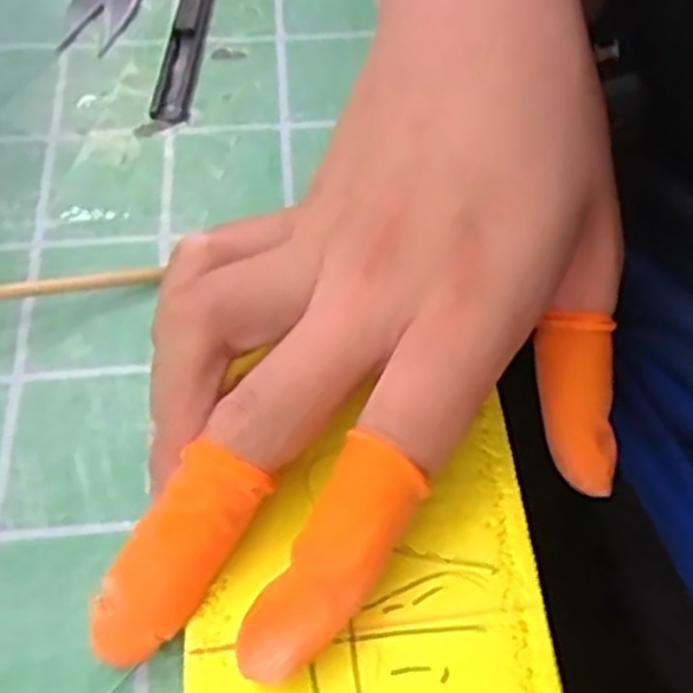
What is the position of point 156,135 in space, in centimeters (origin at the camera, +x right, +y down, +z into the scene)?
(-6.3, -7.1, 31.0)

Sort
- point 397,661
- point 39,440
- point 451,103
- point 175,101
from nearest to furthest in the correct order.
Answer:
point 397,661
point 451,103
point 39,440
point 175,101

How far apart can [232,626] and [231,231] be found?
0.098 m

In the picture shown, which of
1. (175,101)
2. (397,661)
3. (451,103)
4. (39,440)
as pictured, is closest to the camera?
(397,661)

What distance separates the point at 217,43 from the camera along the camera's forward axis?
1.110ft

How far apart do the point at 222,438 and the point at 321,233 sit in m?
0.061

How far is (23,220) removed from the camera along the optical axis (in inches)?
11.42

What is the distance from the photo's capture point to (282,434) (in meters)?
0.203

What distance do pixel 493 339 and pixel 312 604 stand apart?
7.1 cm

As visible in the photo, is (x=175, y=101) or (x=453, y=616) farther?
(x=175, y=101)

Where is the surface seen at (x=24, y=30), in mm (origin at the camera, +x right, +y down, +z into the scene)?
(-117, -116, 341)

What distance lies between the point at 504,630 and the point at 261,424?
7.2 cm

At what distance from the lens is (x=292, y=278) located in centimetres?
22.3

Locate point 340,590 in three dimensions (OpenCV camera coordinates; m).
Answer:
(-0.001, 0.052, 0.192)

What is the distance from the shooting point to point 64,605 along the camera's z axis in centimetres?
22.0

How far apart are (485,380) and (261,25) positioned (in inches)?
7.84

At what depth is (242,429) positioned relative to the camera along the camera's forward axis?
20.1cm

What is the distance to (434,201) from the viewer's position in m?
0.215

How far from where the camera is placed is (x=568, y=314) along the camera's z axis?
0.758 feet

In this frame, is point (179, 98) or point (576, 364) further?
point (179, 98)

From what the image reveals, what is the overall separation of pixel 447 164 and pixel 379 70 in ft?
0.133

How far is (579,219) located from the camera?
0.220m

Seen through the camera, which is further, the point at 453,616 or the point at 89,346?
the point at 89,346
